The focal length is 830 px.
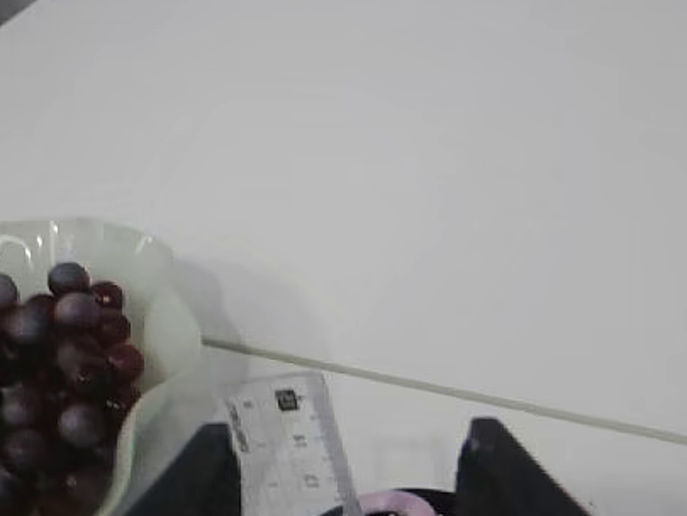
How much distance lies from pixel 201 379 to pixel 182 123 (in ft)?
0.85

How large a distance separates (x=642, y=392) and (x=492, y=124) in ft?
0.77

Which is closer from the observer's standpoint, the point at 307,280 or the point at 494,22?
the point at 307,280

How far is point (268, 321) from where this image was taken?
42.9 centimetres

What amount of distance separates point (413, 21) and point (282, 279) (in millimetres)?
294

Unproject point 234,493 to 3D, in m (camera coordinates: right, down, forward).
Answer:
(-0.014, 0.031, 0.109)

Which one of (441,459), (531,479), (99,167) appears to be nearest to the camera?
(531,479)

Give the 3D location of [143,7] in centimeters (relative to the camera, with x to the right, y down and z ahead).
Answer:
(-18.9, -23.6, 79.5)

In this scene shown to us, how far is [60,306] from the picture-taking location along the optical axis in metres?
0.38

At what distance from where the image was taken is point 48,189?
578mm

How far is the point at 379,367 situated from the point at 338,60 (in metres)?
0.32

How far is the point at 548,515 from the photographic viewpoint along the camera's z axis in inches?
3.52

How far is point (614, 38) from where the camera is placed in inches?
22.30

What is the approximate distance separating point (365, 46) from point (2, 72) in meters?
0.34

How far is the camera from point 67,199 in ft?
1.84

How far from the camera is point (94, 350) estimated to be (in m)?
0.37

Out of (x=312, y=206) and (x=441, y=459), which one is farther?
(x=312, y=206)

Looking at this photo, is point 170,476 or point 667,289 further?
point 667,289

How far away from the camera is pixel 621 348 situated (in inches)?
13.98

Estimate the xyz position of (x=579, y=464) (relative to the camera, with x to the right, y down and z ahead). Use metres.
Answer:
(0.090, 0.079, 0.317)

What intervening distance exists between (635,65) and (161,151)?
321 millimetres

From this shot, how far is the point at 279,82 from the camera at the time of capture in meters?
0.63

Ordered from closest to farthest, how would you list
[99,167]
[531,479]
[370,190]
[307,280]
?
1. [531,479]
2. [307,280]
3. [370,190]
4. [99,167]
